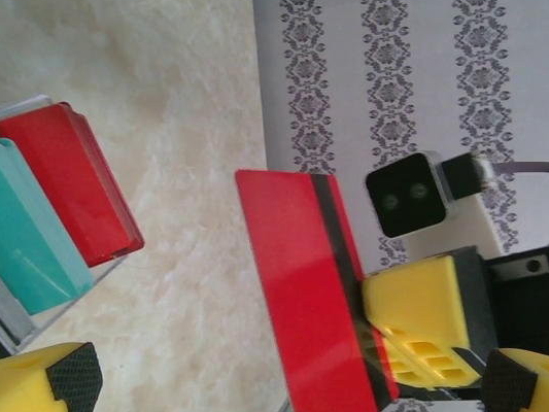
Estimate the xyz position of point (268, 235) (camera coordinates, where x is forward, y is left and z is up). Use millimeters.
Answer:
(117, 2, -9)

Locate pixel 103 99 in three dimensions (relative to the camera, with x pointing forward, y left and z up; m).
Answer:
(0.336, 0.139, 0.087)

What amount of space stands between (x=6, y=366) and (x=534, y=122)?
0.671 metres

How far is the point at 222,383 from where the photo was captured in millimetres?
481

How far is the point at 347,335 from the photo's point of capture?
0.441ft

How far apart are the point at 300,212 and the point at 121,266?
0.253 meters

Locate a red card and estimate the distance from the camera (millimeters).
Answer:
[300,308], 120 millimeters

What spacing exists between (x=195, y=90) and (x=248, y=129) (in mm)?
150

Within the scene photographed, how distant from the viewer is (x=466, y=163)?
8.52 inches

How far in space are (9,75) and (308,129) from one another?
0.484 metres

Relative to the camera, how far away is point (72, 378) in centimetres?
8.4

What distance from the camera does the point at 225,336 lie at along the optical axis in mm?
496

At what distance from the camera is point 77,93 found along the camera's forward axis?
31.1 cm

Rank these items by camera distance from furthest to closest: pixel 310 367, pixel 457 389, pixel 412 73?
pixel 412 73
pixel 457 389
pixel 310 367

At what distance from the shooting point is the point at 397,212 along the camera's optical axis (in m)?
0.228

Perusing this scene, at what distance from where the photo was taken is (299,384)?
0.364 ft

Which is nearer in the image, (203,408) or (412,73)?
(203,408)
